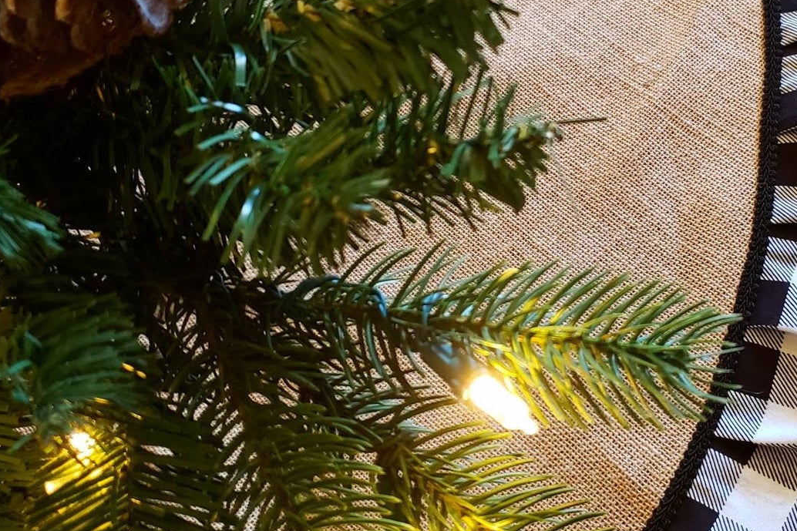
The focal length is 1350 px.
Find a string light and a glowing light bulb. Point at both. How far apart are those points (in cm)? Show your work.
String light: at (479, 385), depth ≈ 40.6 cm
Glowing light bulb: at (501, 404), depth ≈ 40.4 cm
Difference across the image ≈ 0.9 cm
Depth difference = 40.6 − 40.4 = 0.2 cm
Distance = √(difference across the image² + depth difference²) = √(0.9² + 0.2²) = 0.9 cm
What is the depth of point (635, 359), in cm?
39.8
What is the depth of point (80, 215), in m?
0.408
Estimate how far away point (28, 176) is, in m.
0.402
